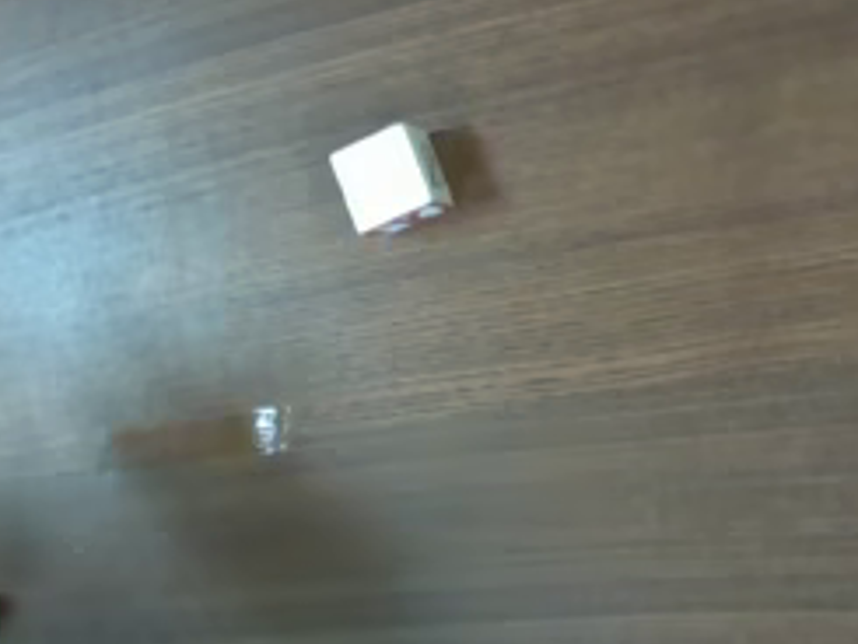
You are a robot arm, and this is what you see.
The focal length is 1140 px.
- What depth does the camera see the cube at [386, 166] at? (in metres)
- 0.404 m
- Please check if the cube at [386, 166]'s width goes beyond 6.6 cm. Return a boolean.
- false
